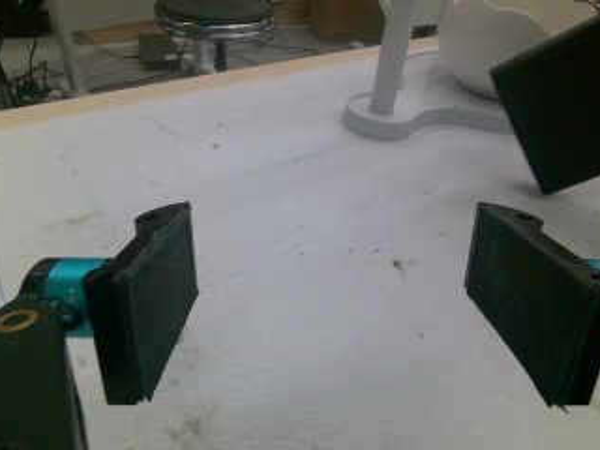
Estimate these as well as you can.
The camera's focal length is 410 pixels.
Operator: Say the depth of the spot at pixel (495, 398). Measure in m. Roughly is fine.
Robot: Roughly 0.17 m.
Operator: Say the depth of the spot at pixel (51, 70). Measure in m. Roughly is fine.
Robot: Roughly 1.73 m.
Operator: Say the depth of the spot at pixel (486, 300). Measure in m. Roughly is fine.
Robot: Roughly 0.10 m.
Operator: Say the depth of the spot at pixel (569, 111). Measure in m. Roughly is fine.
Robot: Roughly 0.24 m.
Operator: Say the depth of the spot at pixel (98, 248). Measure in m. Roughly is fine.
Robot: Roughly 0.21 m.
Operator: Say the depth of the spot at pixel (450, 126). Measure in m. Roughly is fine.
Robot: Roughly 0.35 m.
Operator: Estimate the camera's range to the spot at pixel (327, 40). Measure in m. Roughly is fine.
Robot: Roughly 2.57 m from the viewpoint.
